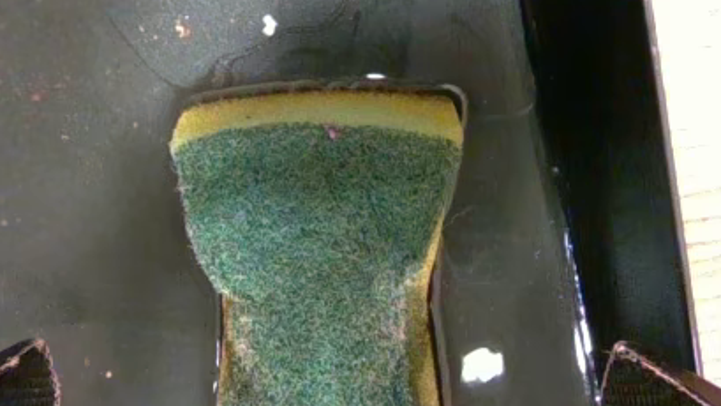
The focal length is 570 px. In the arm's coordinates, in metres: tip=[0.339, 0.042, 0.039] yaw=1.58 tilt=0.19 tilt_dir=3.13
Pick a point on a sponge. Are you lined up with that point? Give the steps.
Sponge: pixel (323, 270)
Spot straight below the gripper: (325, 335)
Error right in the image ≈ -0.001 m
Error up in the image ≈ 0.012 m
Image right, in the arm's axes = (cos(yaw), sin(yaw)) = (cos(1.58), sin(1.58)) = (-0.009, 1.000)
Image up, in the arm's axes = (-sin(yaw), cos(yaw)) = (-1.000, -0.009)
Move = error right × image right + error up × image up = -0.001 × (-0.009, 1.000) + 0.012 × (-1.000, -0.009) = (-0.012, -0.001) m
New position = tip + move = (0.339, 0.042) + (-0.012, -0.001) = (0.327, 0.041) m
Distance to move = √((-0.012)² + (-0.001)²) = 0.012 m
Lined up (within 0.02 m)? 0.012 < 0.02, so yes
